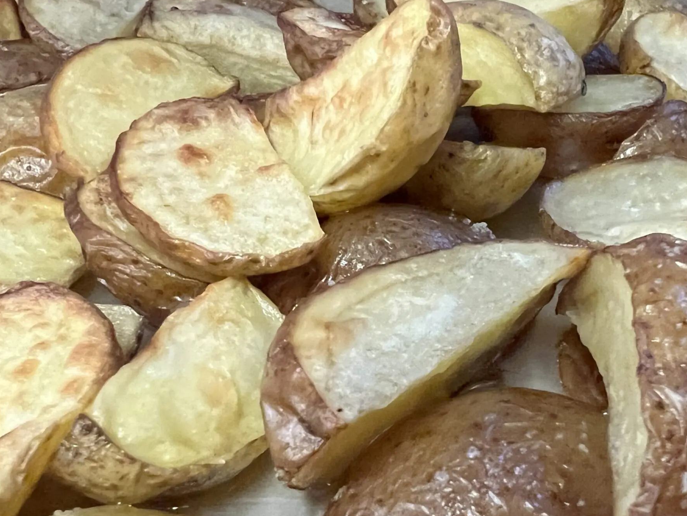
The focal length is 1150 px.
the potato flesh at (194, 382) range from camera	17.0 cm
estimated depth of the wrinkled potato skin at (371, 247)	18.1 cm
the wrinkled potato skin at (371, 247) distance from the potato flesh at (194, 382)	3.4 cm
